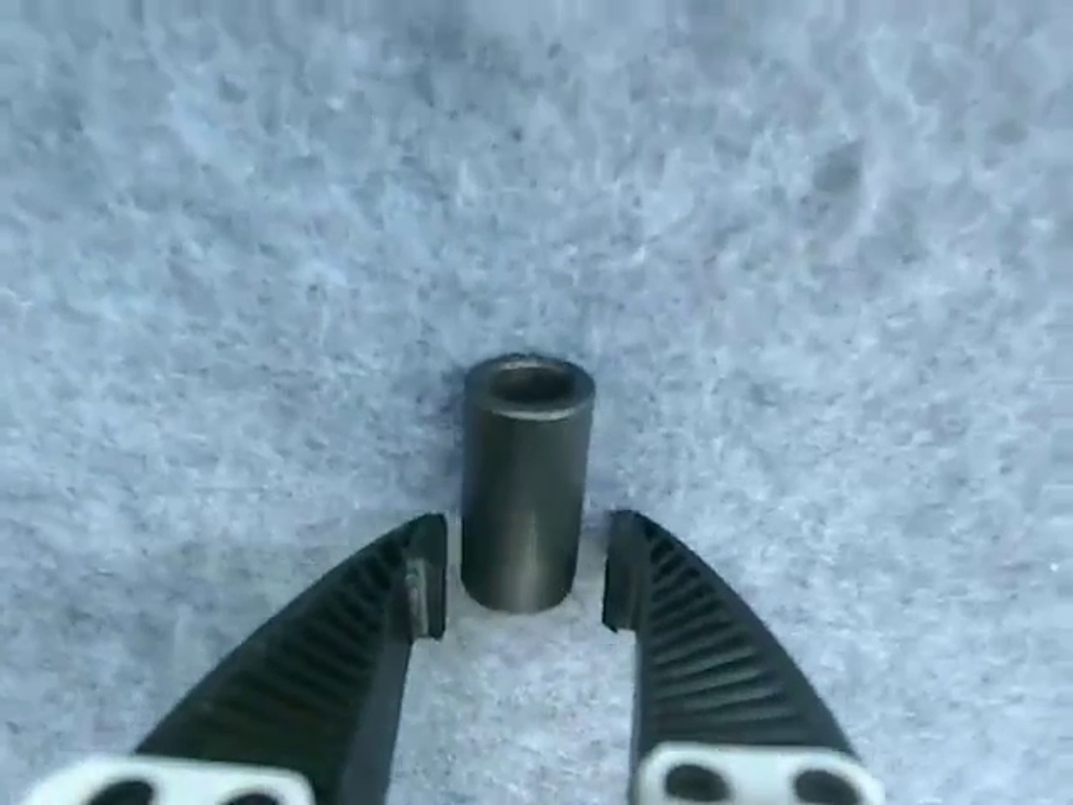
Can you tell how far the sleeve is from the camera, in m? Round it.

around 0.10 metres

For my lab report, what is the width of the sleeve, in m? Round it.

around 0.02 metres

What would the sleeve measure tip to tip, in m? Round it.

around 0.04 metres

